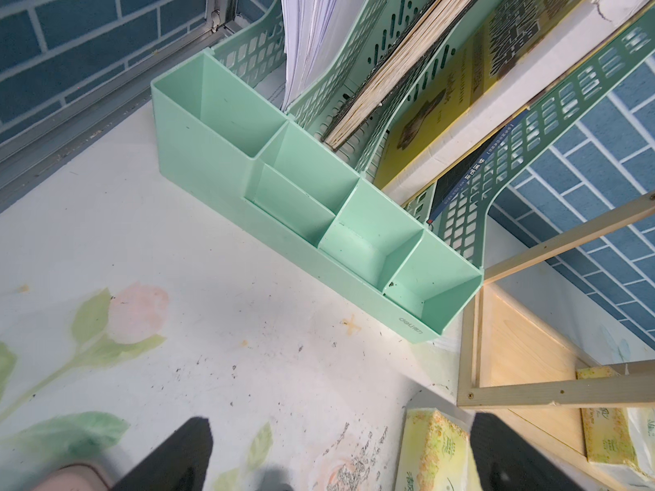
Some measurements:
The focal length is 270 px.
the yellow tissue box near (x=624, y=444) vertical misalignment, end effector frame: 24.6cm down
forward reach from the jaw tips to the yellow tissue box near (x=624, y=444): 14.3cm
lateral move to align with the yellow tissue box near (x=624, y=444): 34.6cm right
